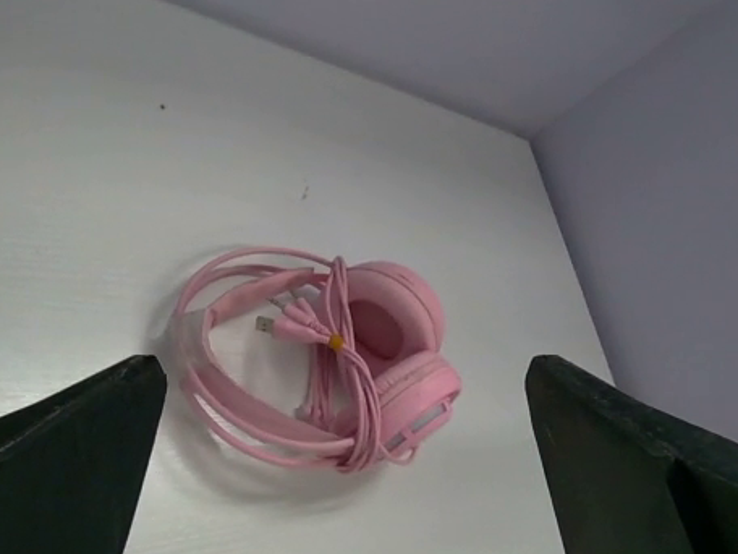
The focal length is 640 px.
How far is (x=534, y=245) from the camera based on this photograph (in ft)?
2.77

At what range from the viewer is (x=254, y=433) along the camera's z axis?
16.23 inches

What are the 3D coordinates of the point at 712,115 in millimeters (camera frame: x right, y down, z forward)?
(422, -198, 779)

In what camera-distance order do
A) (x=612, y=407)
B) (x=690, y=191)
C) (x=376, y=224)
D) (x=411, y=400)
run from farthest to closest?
(x=690, y=191)
(x=376, y=224)
(x=411, y=400)
(x=612, y=407)

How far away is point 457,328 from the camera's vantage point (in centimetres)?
66.4

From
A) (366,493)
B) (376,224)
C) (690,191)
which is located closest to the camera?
(366,493)

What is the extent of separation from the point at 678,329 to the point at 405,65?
47.0cm

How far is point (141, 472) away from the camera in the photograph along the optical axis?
0.462 feet

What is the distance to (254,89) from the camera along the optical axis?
0.63m

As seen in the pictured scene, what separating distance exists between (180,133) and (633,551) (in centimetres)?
51.6

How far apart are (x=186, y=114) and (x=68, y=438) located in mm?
491

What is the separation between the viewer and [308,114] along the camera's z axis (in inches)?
26.08

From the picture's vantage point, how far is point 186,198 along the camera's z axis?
51.6 cm

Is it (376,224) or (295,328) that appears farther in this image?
(376,224)

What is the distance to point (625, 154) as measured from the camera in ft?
2.83

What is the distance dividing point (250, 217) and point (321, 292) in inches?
4.15

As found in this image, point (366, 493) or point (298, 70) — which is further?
point (298, 70)

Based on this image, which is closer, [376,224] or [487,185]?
[376,224]

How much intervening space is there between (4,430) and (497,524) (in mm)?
551

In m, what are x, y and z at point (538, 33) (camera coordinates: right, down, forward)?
(0.205, -0.294, 0.773)

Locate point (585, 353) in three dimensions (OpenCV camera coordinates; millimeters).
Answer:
(276, 98, 806)

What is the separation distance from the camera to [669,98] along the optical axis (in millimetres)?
824

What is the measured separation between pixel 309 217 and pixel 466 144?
333mm
